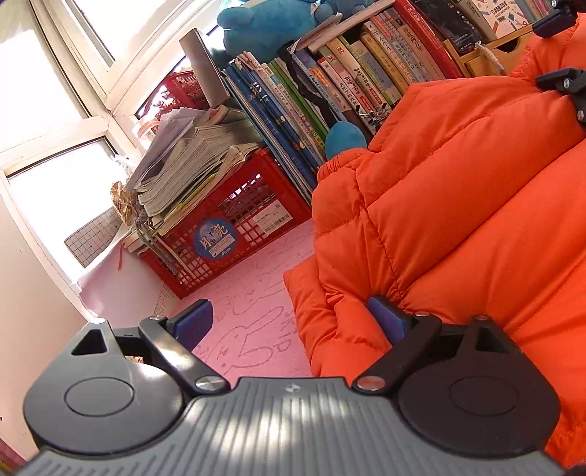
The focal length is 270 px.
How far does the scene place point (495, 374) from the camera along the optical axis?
0.050 metres

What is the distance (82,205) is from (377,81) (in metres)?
0.675

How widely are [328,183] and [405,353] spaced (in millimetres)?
135

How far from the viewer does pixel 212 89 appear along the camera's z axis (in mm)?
391

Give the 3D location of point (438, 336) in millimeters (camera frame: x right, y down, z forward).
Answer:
(51, 35, 81)

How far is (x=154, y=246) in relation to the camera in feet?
1.650

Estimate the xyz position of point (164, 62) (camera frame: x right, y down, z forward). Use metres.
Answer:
(-0.345, -0.472, 0.566)

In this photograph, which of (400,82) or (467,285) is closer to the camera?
(467,285)

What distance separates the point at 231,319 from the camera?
0.323 metres

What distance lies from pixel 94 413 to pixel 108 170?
773 millimetres

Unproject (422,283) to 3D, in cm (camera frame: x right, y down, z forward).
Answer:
(6.7, 2.4, 12.8)

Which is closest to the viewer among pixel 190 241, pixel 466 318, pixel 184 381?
pixel 184 381

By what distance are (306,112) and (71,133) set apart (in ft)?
2.047

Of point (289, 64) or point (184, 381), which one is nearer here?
point (184, 381)

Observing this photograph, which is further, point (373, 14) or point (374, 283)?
point (373, 14)

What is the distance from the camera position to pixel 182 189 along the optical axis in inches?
16.67

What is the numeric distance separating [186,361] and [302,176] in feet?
1.343

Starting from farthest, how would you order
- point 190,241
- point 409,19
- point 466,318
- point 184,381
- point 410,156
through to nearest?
point 190,241, point 409,19, point 410,156, point 466,318, point 184,381

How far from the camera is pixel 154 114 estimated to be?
0.443m

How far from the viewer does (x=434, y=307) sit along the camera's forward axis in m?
0.115

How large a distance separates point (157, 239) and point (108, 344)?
1.549ft

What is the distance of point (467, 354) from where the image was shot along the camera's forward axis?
62 millimetres

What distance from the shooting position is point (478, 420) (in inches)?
1.50
